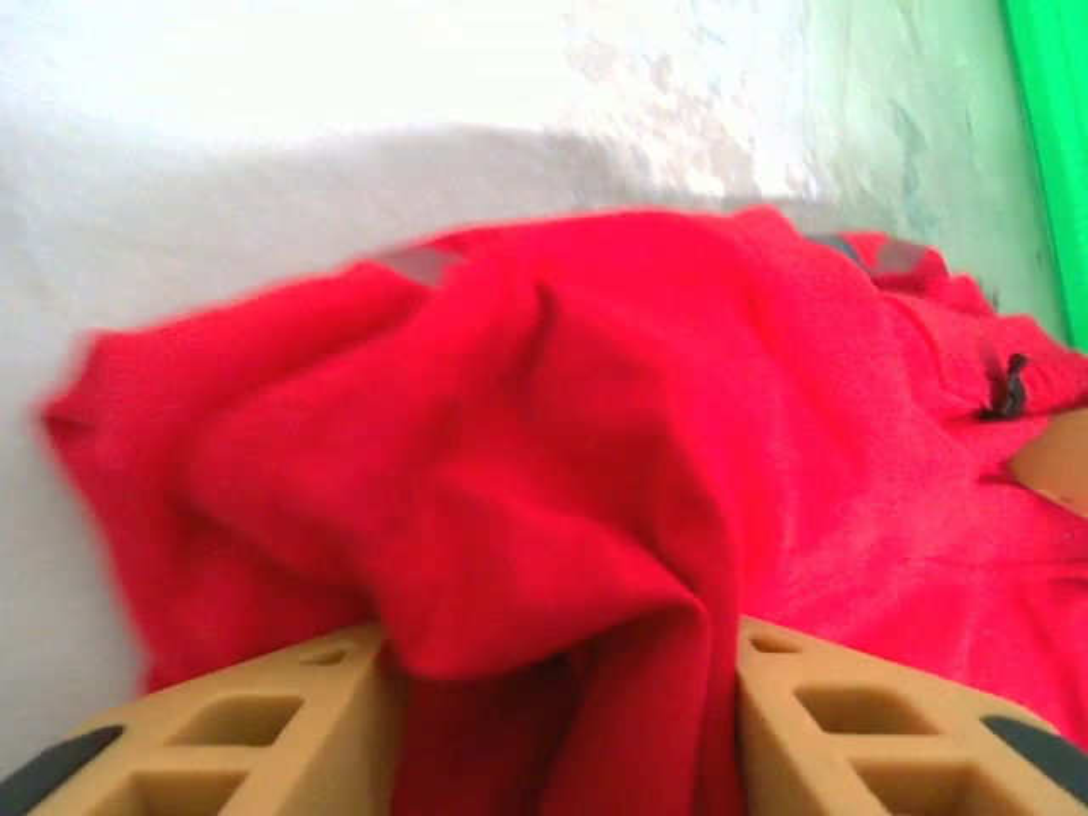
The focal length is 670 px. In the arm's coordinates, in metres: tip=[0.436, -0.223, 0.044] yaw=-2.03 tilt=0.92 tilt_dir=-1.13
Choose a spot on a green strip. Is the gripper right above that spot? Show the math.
Green strip: pixel (1054, 136)
Where the gripper would land: (542, 645)
Gap right in the picture ≈ 0.369 m
Gap up in the picture ≈ 0.244 m
Picture right, in the arm's axes = (cos(yaw), sin(yaw)) = (cos(-2.03), sin(-2.03)) = (-0.443, -0.896)
Picture up, in the arm's axes = (-sin(yaw), cos(yaw)) = (0.896, -0.443)
Move = gap right × picture right + gap up × picture up = 0.369 × (-0.443, -0.896) + 0.244 × (0.896, -0.443) = (0.055, -0.439) m
Goal = tip + move = (0.436, -0.223) + (0.055, -0.439) = (0.491, -0.662) m
Length of the move = √(0.055² + (-0.439)²) = 0.442 m
Lined up (within 0.02 m)? 0.442 ≥ 0.02, so no
